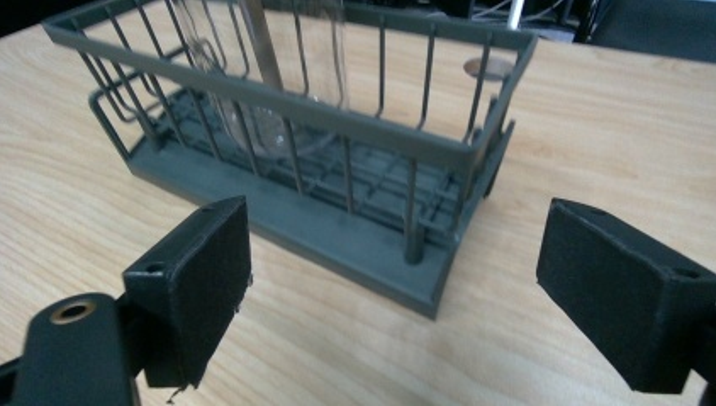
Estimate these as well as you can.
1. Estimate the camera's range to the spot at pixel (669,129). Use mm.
274
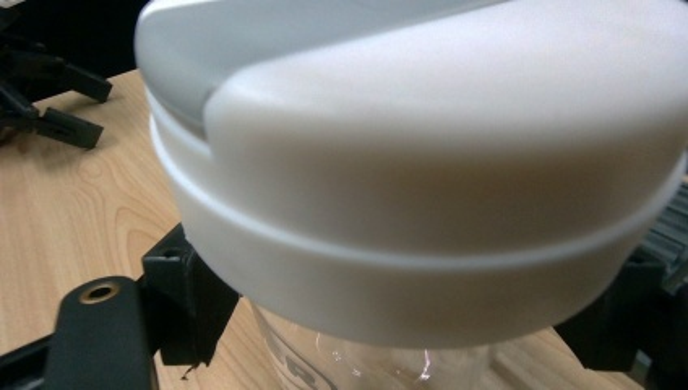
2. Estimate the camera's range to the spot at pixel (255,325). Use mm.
176
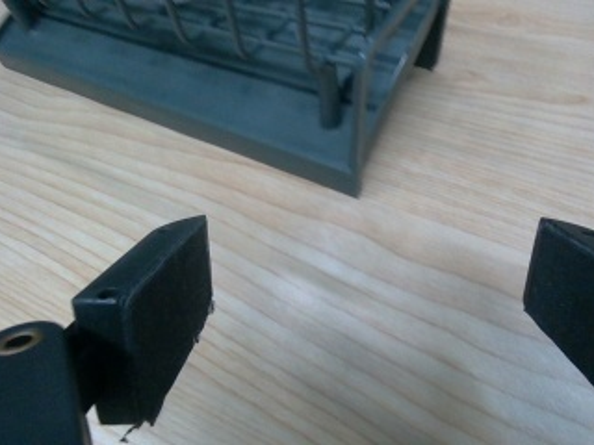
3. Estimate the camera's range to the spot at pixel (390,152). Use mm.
171
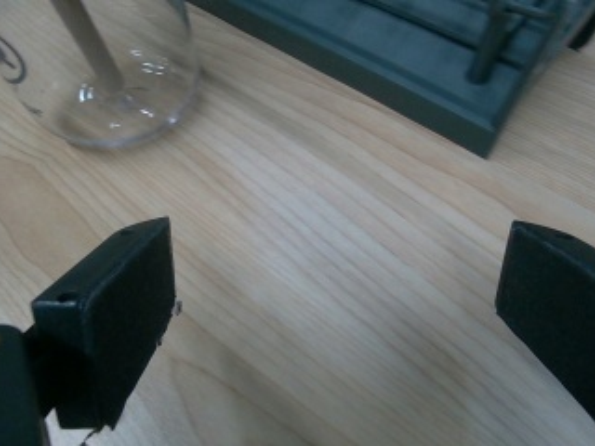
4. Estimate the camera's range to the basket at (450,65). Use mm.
159
